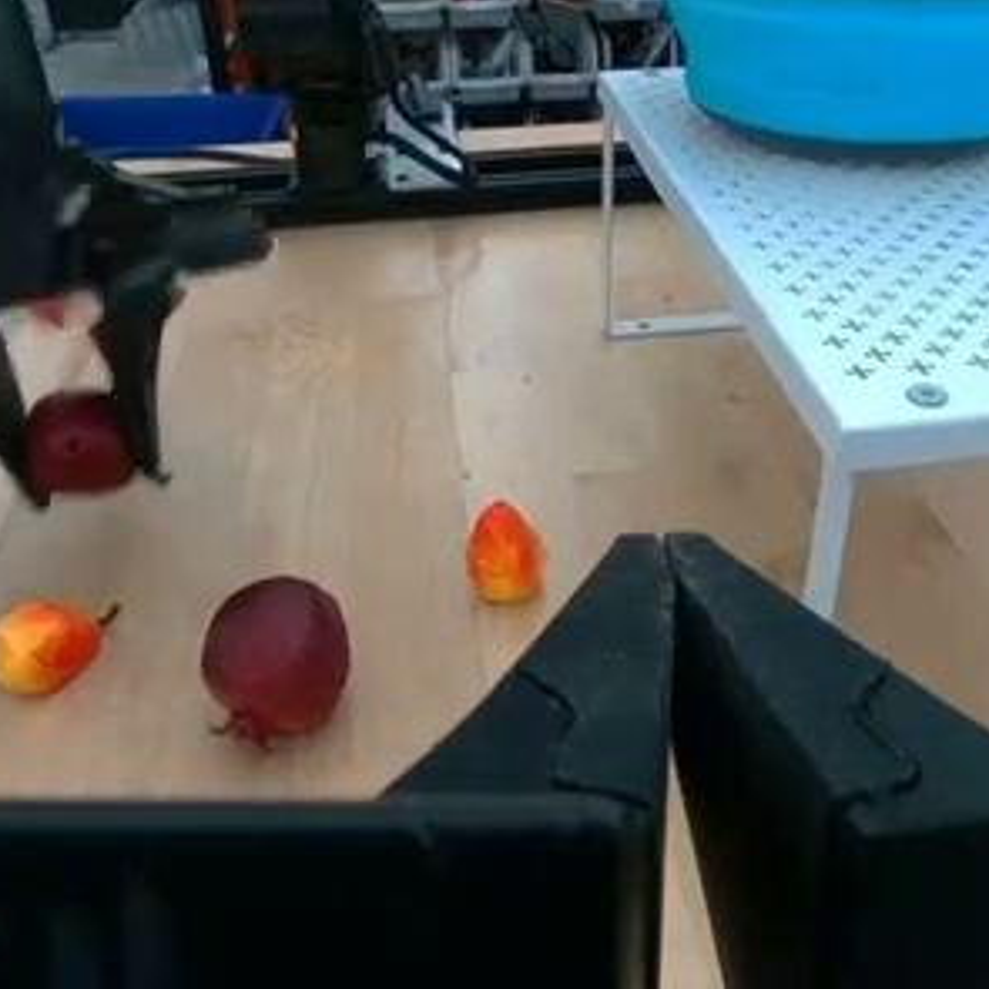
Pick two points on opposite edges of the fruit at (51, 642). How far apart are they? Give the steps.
Actual span ≈ 2.9 cm
Edge pixels: (51, 605), (51, 692)
Apparent span = 692 - 605 = 87 px
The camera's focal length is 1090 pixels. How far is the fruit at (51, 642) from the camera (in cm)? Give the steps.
Distance from the camera = focal length * actual span / apparent span = 1090 * 2.9 / 87 = 36.3 cm
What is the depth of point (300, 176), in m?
0.722
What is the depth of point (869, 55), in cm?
35.7
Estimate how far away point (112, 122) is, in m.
2.438
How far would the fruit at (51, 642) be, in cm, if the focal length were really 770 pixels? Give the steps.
Distance from the camera = focal length * actual span / apparent span = 770 * 2.9 / 87 = 25.7 cm
